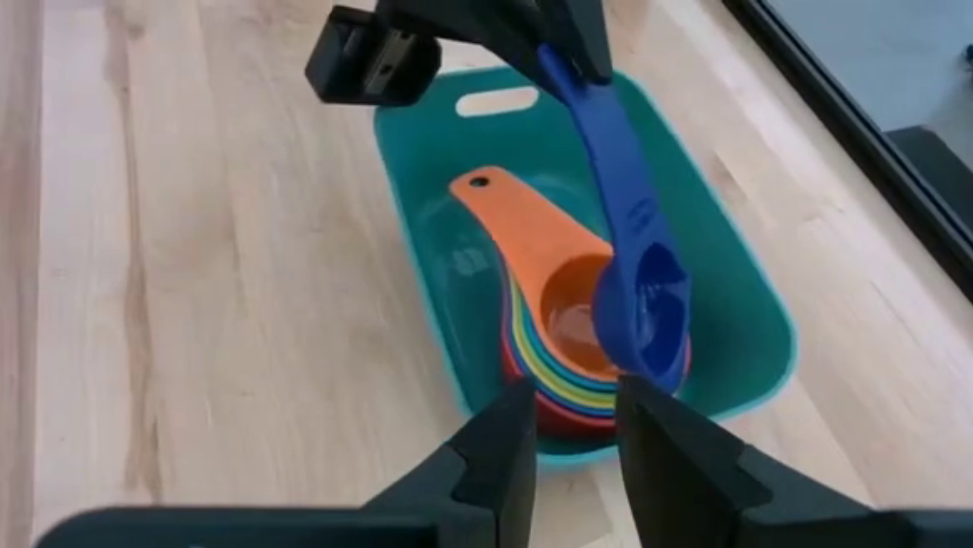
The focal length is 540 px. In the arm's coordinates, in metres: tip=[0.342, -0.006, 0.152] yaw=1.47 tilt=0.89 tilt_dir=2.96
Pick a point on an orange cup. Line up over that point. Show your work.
Orange cup: at (561, 301)
Going straight down, the gripper lands at: (510, 517)
Offset right in the picture ≈ 0.015 m
Offset up in the picture ≈ 0.078 m
Picture right, in the arm's axes = (cos(yaw), sin(yaw)) = (cos(1.47), sin(1.47)) = (0.101, 0.995)
Picture up, in the arm's axes = (-sin(yaw), cos(yaw)) = (-0.995, 0.101)
Move = offset right · picture right + offset up · picture up = 0.015 · (0.101, 0.995) + 0.078 · (-0.995, 0.101) = (-0.076, 0.023) m
Goal = tip + move = (0.342, -0.006) + (-0.076, 0.023) = (0.266, 0.017) m
Length of the move = √((-0.076)² + 0.023²) = 0.079 m
Lined up before moving (within 0.02 m)? 0.079 ≥ 0.02, so no
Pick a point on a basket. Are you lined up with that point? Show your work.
Basket: at (740, 301)
Going straight down, the gripper lands at: (510, 517)
Offset right in the picture ≈ 0.102 m
Offset up in the picture ≈ 0.089 m
Picture right, in the arm's axes = (cos(yaw), sin(yaw)) = (cos(1.47), sin(1.47)) = (0.101, 0.995)
Picture up, in the arm's axes = (-sin(yaw), cos(yaw)) = (-0.995, 0.101)
Move = offset right · picture right + offset up · picture up = 0.102 · (0.101, 0.995) + 0.089 · (-0.995, 0.101) = (-0.078, 0.110) m
Goal = tip + move = (0.342, -0.006) + (-0.078, 0.110) = (0.264, 0.104) m
Length of the move = √((-0.078)² + 0.110²) = 0.135 m
Lined up (within 0.02 m)? 0.135 ≥ 0.02, so no
